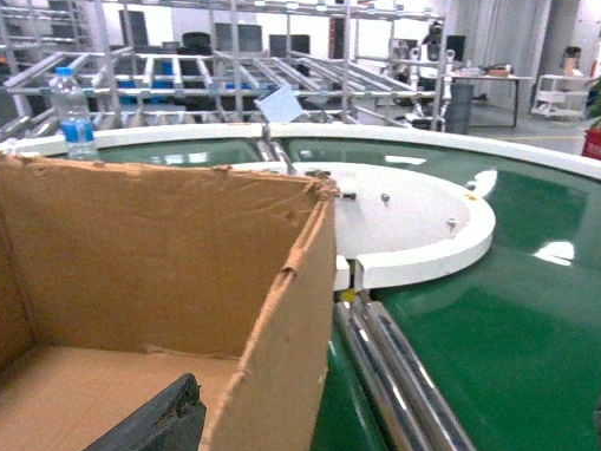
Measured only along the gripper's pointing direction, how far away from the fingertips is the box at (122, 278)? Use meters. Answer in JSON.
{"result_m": 0.308}
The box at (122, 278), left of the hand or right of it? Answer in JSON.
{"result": "left"}
